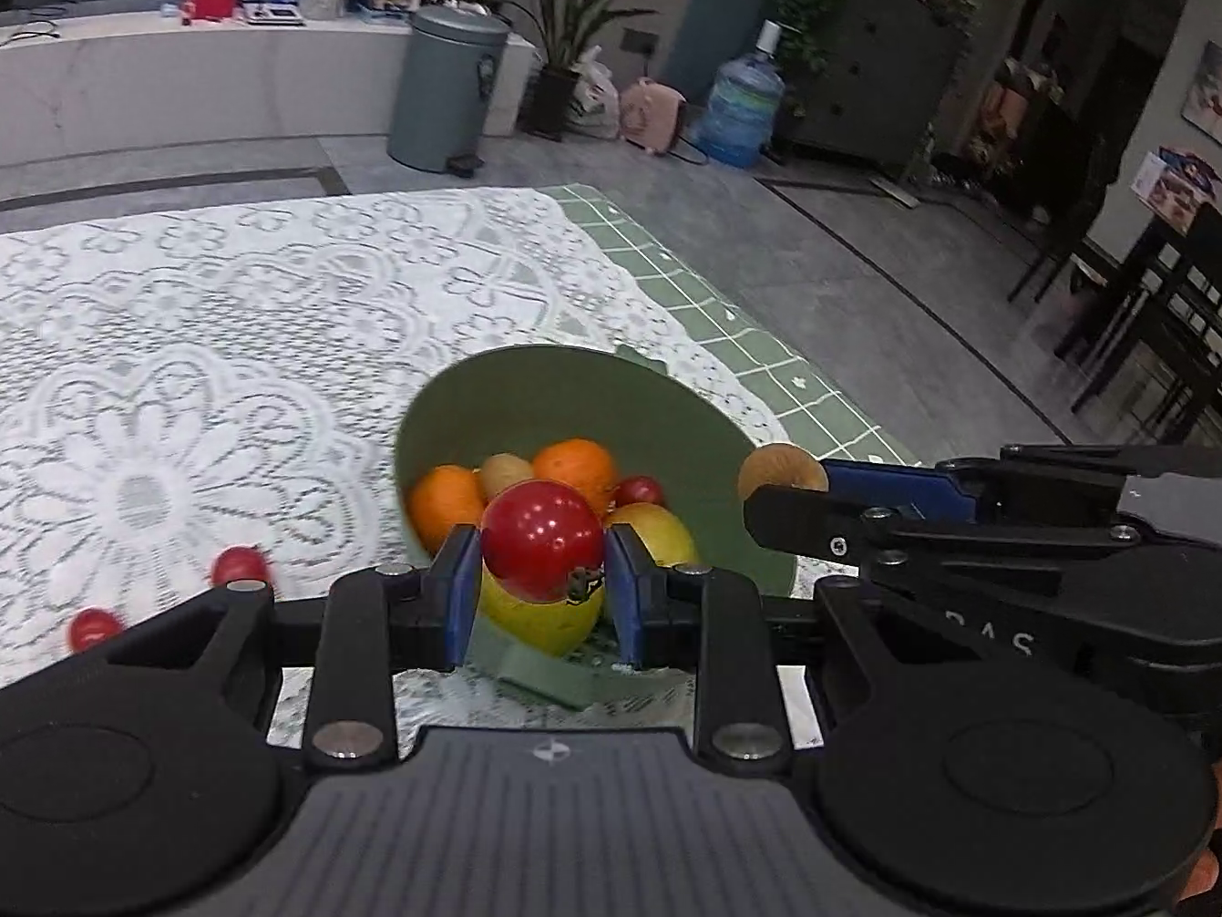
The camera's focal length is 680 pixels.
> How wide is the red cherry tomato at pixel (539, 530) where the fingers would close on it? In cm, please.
Approximately 2.7 centimeters.
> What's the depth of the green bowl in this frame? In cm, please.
36.8 centimeters.
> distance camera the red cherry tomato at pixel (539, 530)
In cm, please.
Roughly 14.7 centimeters.
